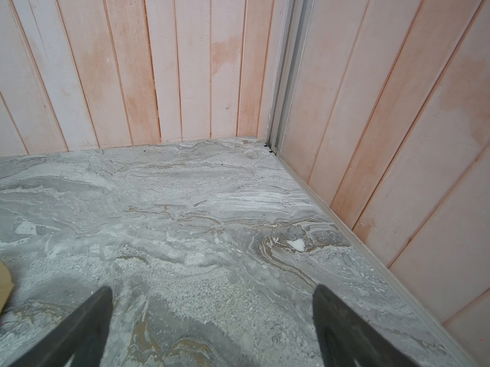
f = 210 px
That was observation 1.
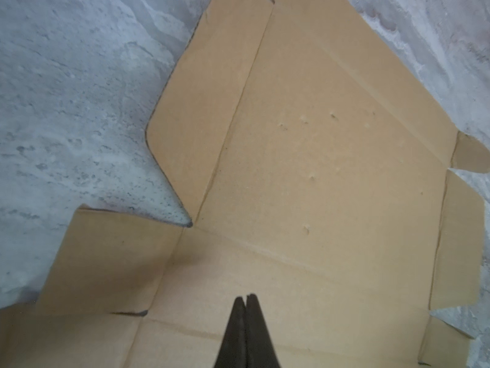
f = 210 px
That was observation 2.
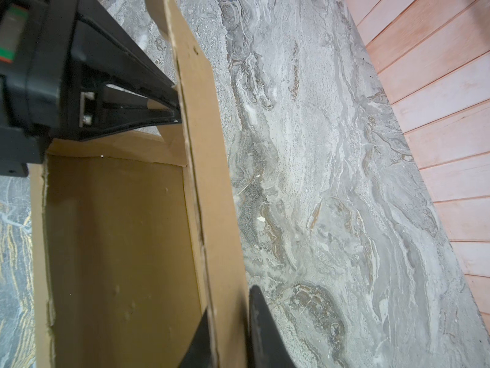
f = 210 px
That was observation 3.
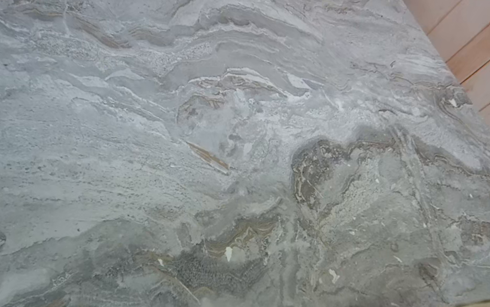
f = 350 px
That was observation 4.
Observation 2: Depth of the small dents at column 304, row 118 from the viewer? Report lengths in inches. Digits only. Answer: 6.4
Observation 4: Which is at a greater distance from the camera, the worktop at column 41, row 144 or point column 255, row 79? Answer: point column 255, row 79
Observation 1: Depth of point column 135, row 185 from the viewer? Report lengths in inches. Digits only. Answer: 12.9
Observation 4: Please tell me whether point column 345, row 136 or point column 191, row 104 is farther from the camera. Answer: point column 345, row 136
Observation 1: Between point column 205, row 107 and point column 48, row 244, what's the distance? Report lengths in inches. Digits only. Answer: 14.5
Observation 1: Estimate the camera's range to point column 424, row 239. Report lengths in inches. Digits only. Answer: 11.2
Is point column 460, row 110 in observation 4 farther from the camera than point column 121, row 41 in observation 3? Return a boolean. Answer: true
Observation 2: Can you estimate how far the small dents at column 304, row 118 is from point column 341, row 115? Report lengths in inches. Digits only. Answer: 1.7
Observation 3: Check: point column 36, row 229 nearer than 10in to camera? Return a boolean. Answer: true
